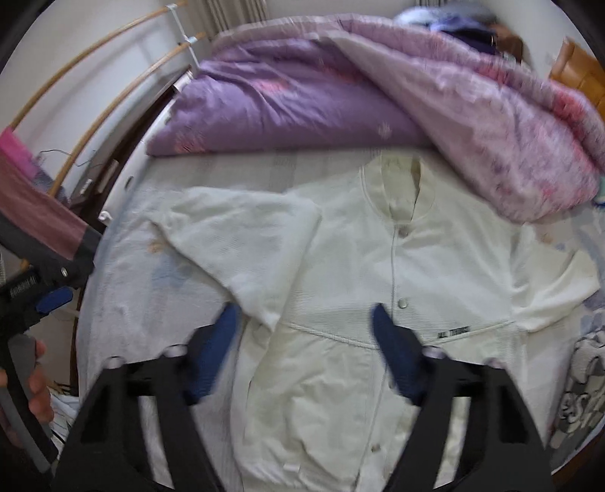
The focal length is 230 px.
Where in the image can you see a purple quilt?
[303,94]

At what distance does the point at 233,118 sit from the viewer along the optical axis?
543 millimetres

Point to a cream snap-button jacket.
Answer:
(378, 265)

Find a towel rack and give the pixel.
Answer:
(94, 130)
